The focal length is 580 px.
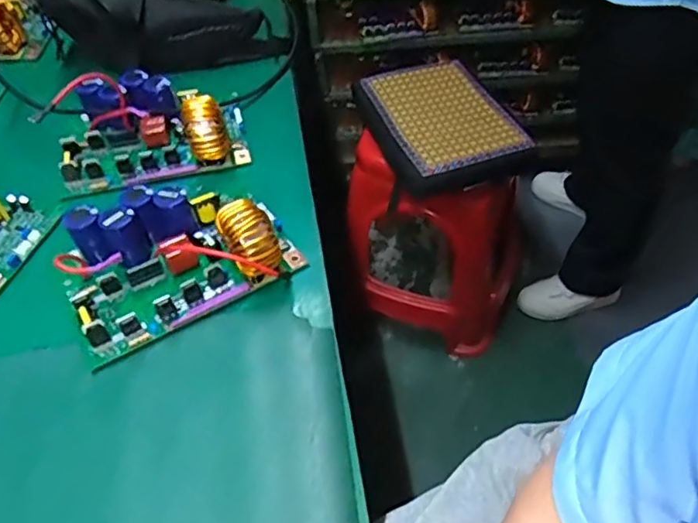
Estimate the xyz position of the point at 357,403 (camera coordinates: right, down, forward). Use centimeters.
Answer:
(2.0, 29.4, 120.1)

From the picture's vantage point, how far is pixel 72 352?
0.496 meters

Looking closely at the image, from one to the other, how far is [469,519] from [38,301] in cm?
41.3

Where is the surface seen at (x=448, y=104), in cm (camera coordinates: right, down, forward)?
(18.4, -28.9, 105.8)

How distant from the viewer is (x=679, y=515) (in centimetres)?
24.9

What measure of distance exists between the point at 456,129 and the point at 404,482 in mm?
653

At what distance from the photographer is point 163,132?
2.168 ft

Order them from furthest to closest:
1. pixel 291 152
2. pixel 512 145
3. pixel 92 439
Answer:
pixel 512 145 > pixel 291 152 > pixel 92 439

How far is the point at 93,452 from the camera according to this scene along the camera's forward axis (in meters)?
0.437

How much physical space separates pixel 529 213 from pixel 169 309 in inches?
49.20

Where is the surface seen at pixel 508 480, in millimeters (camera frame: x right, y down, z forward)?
(135, 185, 479)

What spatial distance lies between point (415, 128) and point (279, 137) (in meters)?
0.407

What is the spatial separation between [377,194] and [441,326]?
0.330 metres

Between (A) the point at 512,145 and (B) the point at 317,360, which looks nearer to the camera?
(B) the point at 317,360

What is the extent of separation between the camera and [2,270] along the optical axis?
55.4cm

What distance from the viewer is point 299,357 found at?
48.1 centimetres

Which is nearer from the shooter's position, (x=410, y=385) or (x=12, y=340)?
(x=12, y=340)

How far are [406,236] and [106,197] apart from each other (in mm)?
919

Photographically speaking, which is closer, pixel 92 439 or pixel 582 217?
pixel 92 439

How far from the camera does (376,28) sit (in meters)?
1.264

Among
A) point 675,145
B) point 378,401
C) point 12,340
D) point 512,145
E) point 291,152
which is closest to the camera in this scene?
point 12,340

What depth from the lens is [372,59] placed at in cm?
138.6

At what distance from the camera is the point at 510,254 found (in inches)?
48.87
